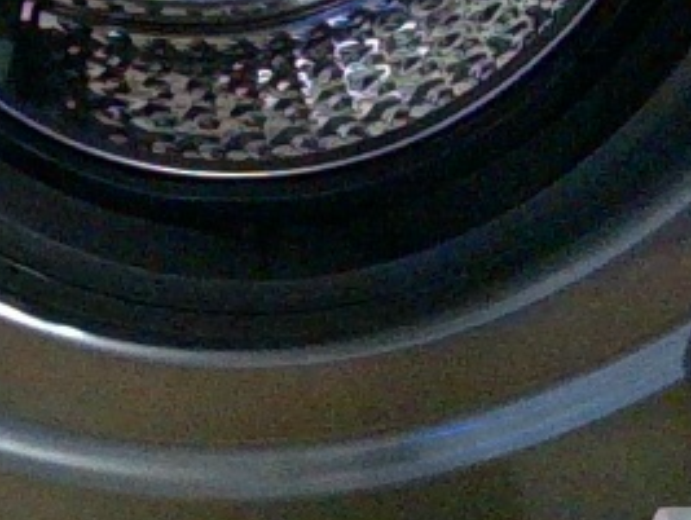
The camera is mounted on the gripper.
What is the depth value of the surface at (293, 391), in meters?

0.457

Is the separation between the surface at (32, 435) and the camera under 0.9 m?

Yes.

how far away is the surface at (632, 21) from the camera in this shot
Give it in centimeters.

42.3

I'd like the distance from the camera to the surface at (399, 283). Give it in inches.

17.7

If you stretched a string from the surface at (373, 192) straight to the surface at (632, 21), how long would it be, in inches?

5.3

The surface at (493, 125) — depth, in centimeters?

47.1

